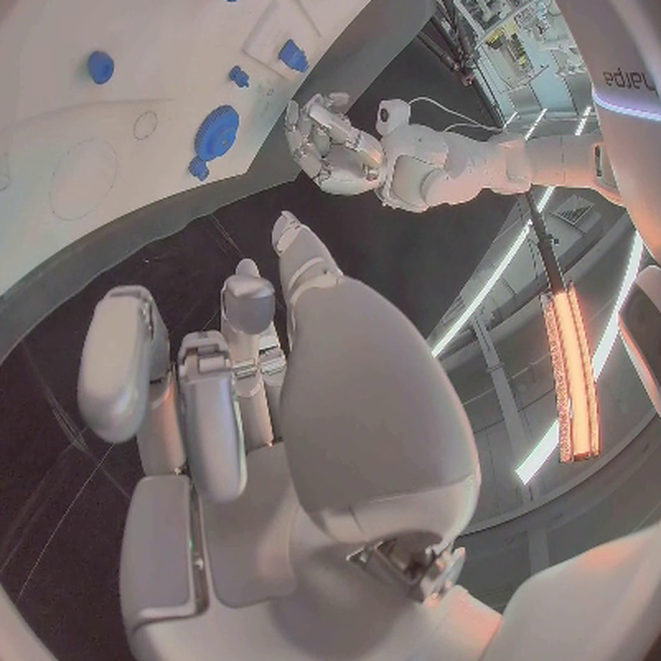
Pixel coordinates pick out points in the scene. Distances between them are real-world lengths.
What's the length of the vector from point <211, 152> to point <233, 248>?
My estimate is 85.9 centimeters.

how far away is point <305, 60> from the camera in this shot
Depth: 19.3 centimeters.

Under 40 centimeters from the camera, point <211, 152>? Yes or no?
Yes.

